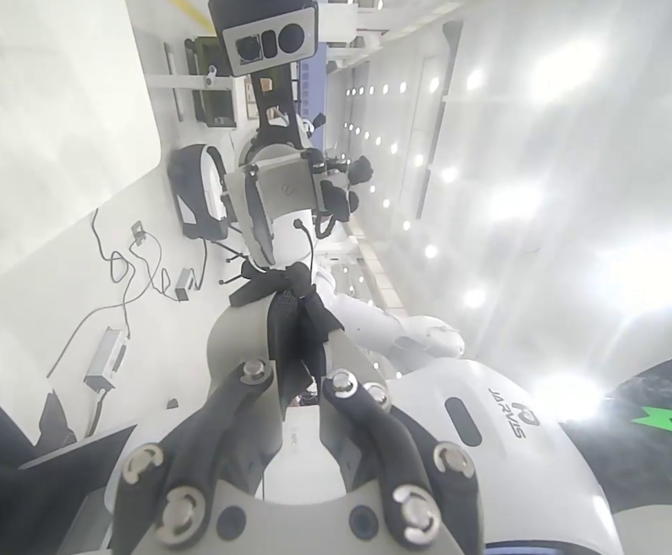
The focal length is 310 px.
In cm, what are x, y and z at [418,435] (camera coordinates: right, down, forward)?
(2.1, 4.1, 7.9)

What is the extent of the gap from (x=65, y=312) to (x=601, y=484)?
1606 millimetres

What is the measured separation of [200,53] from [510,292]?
4.543 metres

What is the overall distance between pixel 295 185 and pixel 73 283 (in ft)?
4.619

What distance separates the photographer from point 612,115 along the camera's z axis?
354.6cm

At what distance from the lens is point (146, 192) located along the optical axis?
1.830 meters

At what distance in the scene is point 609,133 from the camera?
11.713 ft

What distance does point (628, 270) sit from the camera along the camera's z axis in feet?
11.028

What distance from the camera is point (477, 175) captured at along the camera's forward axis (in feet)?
16.926

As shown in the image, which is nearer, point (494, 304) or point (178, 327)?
point (178, 327)

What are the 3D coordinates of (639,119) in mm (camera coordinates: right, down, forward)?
(2810, -1436, 3347)

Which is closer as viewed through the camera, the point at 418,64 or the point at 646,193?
the point at 646,193

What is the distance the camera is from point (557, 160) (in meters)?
4.032

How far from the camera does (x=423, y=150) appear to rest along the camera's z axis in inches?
250.65

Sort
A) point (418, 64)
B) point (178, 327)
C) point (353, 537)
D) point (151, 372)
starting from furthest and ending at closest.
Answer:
point (418, 64) → point (178, 327) → point (151, 372) → point (353, 537)

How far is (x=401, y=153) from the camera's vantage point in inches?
270.82

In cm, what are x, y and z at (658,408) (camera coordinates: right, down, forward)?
(44.2, 18.5, 46.0)

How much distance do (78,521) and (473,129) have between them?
6015mm

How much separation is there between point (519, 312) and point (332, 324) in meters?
4.992

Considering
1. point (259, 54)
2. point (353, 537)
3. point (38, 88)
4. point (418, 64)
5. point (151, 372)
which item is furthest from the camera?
point (418, 64)

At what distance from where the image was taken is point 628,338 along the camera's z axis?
335.2cm

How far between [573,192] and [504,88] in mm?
1863

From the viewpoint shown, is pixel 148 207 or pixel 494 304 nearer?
pixel 148 207
